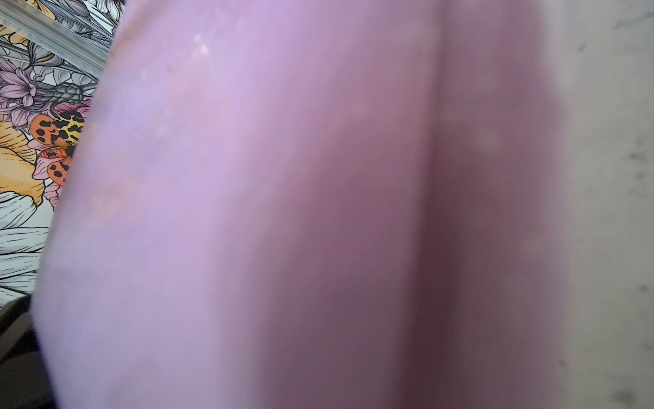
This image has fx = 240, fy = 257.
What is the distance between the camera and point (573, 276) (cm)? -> 6.5 cm
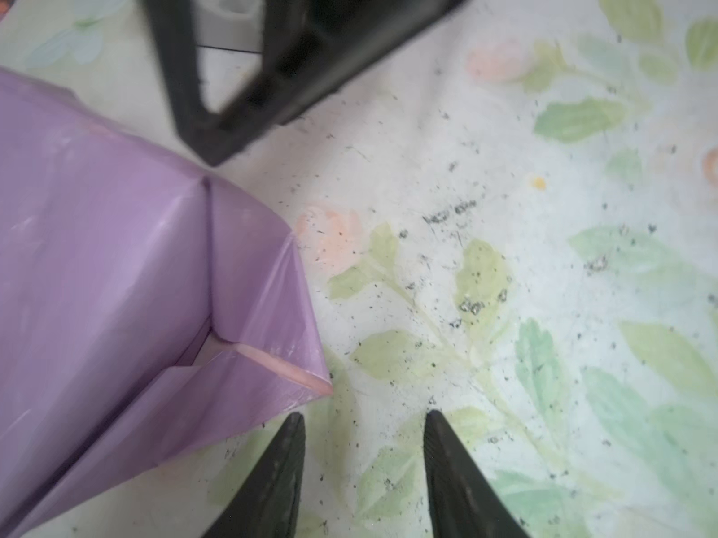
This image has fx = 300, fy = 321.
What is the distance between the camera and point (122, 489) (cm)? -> 17.4 cm
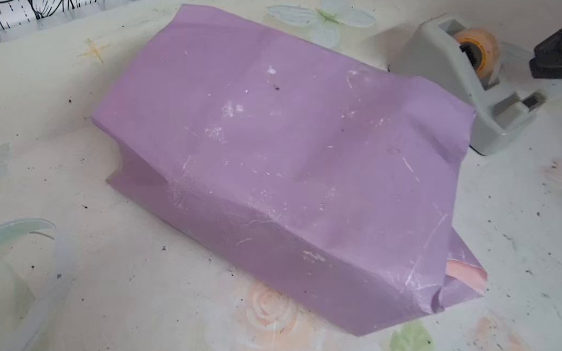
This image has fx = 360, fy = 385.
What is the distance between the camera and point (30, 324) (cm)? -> 19.5 cm
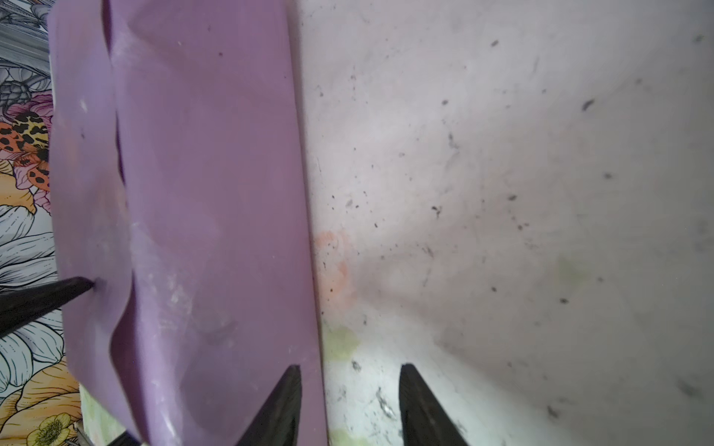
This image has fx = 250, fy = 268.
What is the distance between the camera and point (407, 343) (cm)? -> 11.5 cm
